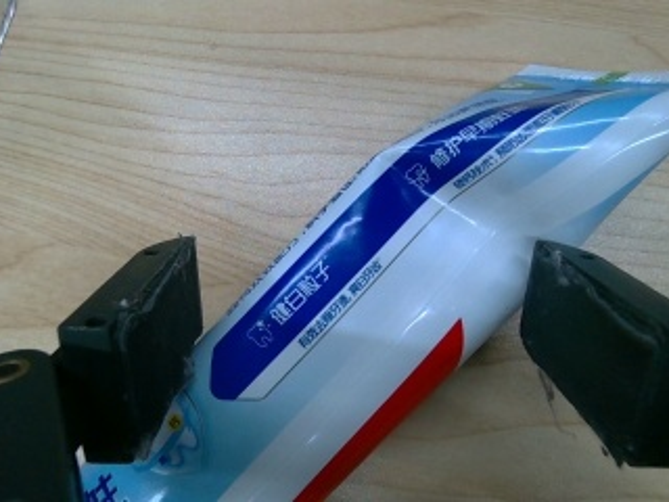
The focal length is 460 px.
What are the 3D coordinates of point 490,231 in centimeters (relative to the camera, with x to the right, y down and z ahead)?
(3.3, -0.4, 9.7)

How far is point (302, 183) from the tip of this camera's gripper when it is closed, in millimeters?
37

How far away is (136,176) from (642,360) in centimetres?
12.9

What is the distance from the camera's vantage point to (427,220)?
9.5 cm

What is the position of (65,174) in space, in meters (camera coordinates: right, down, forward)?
(-0.082, -0.023, 0.136)

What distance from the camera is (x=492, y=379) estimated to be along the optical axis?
11.5 centimetres

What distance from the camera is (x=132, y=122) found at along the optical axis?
138 millimetres

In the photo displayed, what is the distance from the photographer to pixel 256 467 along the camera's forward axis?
0.086 metres

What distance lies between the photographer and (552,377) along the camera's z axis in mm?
86

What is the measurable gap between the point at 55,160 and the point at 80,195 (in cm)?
1.5

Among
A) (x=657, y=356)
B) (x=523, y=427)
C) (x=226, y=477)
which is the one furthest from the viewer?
(x=523, y=427)

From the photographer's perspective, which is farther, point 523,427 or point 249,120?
point 249,120

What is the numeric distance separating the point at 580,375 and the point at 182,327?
7.1cm

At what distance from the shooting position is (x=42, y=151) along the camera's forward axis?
13.8 centimetres

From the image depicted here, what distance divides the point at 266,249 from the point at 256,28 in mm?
72

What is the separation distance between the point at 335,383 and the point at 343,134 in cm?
7.4

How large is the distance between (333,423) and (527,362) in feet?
0.184

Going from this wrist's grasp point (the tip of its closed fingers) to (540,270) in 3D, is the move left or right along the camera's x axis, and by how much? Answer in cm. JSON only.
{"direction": "right", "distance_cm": 3.2}

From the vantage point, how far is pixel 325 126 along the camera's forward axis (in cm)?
13.4

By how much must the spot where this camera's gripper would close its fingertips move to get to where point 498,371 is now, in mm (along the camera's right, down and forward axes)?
(35, 22, 3)

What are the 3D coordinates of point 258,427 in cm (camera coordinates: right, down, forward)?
(-1.5, 3.4, 8.6)

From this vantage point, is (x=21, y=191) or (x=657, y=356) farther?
(x=21, y=191)

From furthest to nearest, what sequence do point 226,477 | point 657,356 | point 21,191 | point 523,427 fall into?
point 21,191
point 523,427
point 226,477
point 657,356

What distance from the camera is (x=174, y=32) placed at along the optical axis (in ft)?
0.474

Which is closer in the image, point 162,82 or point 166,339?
point 166,339

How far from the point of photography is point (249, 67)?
14.0 cm

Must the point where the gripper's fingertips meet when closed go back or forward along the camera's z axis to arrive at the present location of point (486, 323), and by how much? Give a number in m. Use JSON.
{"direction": "back", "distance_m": 0.020}
